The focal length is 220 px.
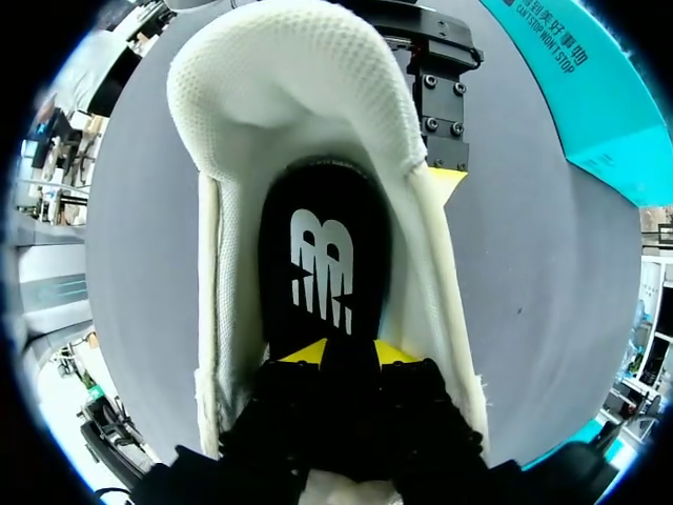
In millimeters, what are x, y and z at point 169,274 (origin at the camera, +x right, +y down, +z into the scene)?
(-154, 13, 141)

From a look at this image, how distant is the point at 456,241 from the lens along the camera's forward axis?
5.08 inches

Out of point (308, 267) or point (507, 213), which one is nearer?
point (308, 267)

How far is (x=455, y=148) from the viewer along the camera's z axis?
0.244ft

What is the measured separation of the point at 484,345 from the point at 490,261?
62 mm

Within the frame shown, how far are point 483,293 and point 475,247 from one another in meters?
0.031

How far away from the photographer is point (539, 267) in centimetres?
12.6

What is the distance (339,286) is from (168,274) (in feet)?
0.511

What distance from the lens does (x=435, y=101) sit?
6.9 centimetres

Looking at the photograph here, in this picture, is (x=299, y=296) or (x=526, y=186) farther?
(x=526, y=186)

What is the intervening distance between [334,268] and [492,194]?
0.391 feet

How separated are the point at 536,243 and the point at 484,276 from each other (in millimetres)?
58

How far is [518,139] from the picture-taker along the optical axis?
4.77 inches

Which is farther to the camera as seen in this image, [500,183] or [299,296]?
[500,183]

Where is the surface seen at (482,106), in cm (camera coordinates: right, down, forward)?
(10.4, -12.1, 12.2)

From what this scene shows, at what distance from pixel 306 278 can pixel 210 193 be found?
0.059 m

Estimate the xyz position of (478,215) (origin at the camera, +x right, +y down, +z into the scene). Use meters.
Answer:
(0.085, -0.029, 0.127)

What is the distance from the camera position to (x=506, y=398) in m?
0.133

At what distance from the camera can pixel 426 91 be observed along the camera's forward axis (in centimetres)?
6.7

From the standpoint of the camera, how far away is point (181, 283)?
0.141m

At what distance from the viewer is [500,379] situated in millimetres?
132
